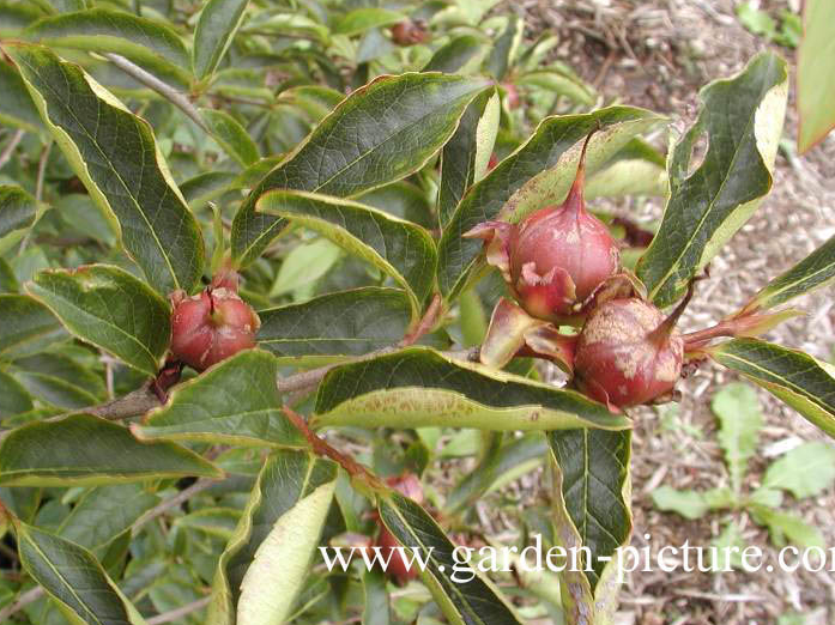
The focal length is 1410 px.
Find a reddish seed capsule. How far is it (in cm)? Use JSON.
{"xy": [552, 255], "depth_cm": 27.6}
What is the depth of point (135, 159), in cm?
30.3
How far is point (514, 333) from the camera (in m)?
0.277
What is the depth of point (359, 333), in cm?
32.5
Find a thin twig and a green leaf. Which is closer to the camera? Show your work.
Thin twig: at (158, 88), depth ~ 35.2 cm
Green leaf: at (448, 395), depth ~ 26.6 cm
Comparison: 26.6 < 35.2
Closer: green leaf
